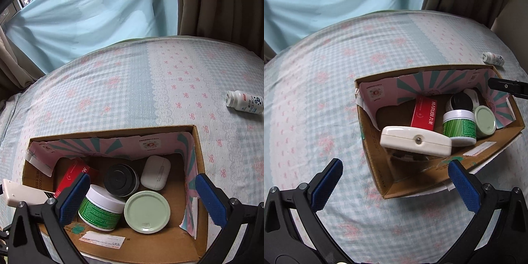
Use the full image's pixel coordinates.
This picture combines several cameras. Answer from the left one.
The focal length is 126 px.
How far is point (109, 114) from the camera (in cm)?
29.4
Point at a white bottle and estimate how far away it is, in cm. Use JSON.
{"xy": [245, 101], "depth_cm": 20.5}
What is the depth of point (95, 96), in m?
0.334
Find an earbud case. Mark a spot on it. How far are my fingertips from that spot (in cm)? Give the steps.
Where the fingertips would meet: pixel (143, 171), depth ≈ 12.9 cm
Earbud case: pixel (155, 175), depth ≈ 20.5 cm
Ahead = object depth - fingertip depth = 20.5 - 12.9 = 7.6 cm
Right of the fingertips ≈ 2.2 cm
Down from the fingertips ≈ 2.7 cm
Total distance = √(ahead² + right² + down²) = √(7.6² + 2.2² + 2.7²) = 8.4 cm
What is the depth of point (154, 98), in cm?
28.9
